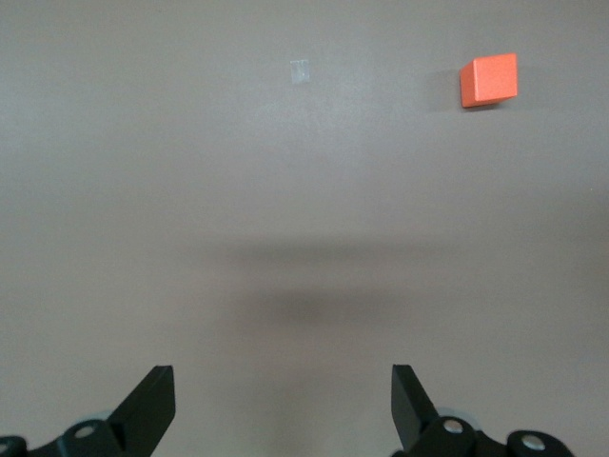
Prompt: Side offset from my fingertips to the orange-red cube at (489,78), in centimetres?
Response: Estimate: 23.1 cm right.

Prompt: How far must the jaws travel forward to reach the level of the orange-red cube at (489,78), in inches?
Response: About 11.8 in.

